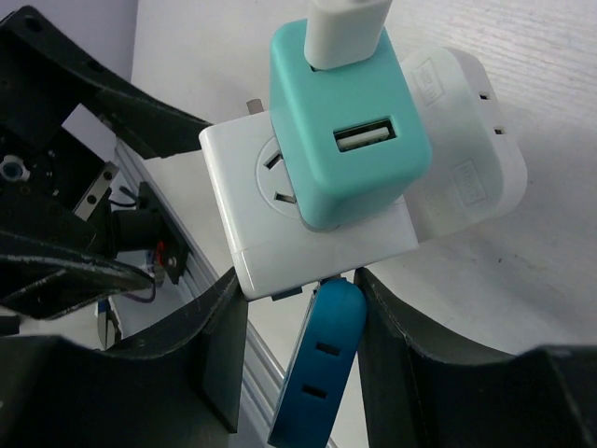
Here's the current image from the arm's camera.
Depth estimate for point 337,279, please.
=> 11.7 centimetres
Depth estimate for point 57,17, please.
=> 58.0 centimetres
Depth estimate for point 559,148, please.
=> 16.7 centimetres
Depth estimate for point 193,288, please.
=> 49.3 centimetres
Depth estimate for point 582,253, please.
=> 16.2 centimetres
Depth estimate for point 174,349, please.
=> 6.6 centimetres
